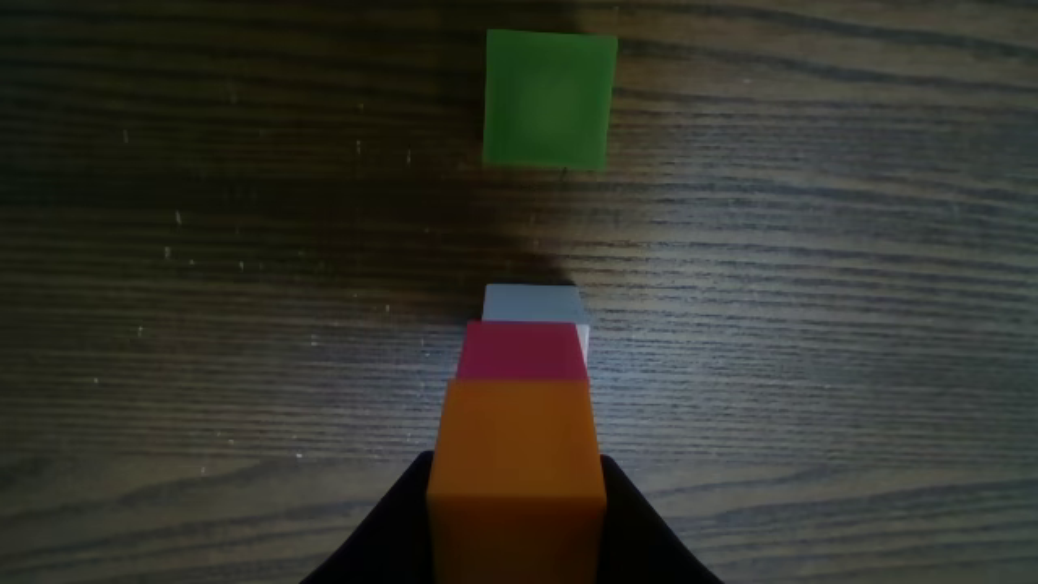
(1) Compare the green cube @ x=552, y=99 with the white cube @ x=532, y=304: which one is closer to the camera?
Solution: the green cube
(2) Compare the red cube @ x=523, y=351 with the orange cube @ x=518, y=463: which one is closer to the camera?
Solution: the orange cube
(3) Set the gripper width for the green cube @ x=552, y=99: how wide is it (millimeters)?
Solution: 25 millimeters
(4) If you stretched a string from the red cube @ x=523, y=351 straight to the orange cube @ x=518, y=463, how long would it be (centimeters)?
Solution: 3.0 centimeters
